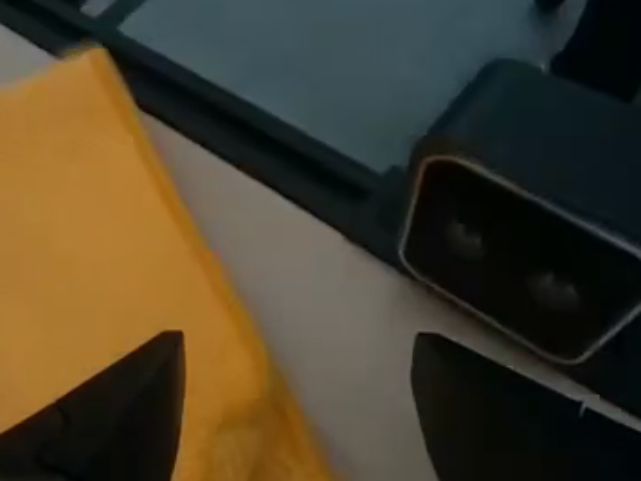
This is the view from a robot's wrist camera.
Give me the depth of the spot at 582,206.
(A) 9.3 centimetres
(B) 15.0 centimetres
(A)

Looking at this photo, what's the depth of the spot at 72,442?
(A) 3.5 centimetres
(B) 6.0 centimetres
(B)

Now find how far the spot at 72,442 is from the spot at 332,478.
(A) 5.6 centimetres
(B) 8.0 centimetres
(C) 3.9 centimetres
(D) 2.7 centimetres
(B)

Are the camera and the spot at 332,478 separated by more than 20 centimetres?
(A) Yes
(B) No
(B)

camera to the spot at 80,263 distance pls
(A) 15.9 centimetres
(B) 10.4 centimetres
(A)

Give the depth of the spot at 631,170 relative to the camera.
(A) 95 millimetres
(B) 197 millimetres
(A)

